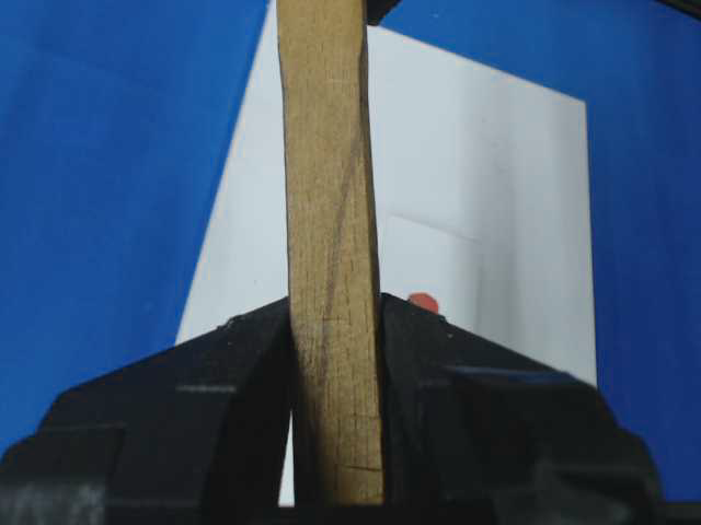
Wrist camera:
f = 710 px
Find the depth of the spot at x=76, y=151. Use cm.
About 33.3 centimetres.
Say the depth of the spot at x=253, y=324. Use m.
About 0.115 metres.
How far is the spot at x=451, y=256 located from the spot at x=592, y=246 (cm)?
About 8.7 centimetres.
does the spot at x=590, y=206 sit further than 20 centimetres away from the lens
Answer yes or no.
Yes.
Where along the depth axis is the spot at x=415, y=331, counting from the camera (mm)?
About 109 millimetres.
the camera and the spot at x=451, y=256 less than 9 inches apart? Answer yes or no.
No.
